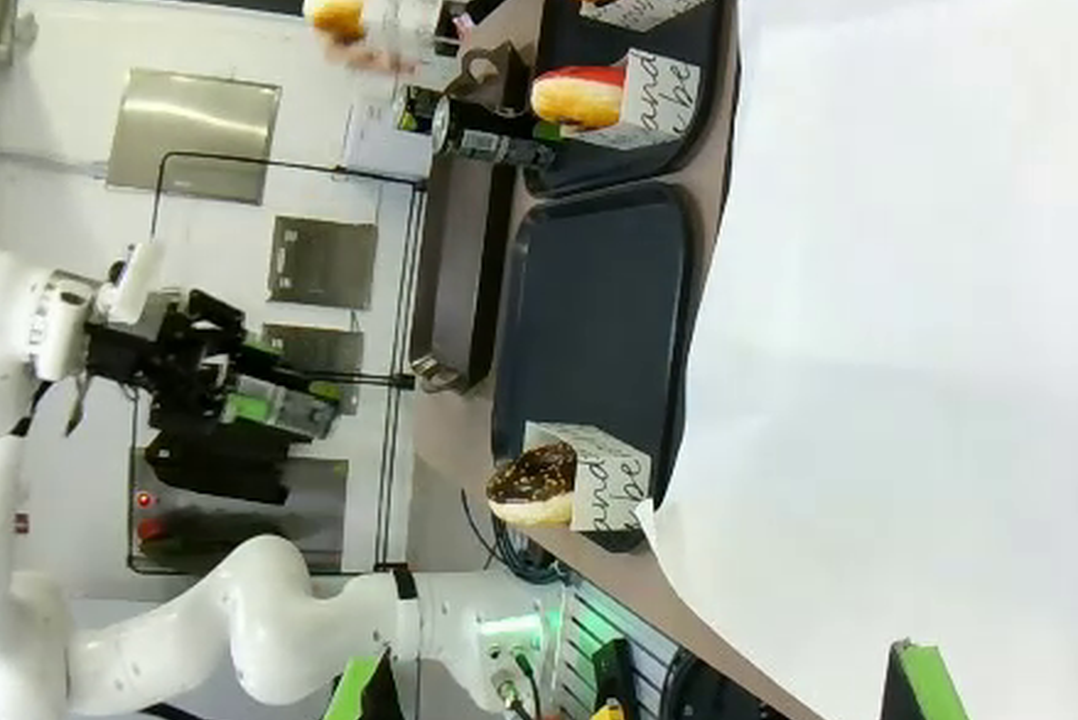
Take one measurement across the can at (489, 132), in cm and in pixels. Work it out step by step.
True size: about 11.6 cm
Edge pixels: (432, 124), (556, 143)
Size in the image = sqrt((556 - 432)^2 + (143 - 124)^2) = 125 px
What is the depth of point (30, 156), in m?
3.041
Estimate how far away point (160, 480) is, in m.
3.474
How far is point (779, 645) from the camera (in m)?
0.400
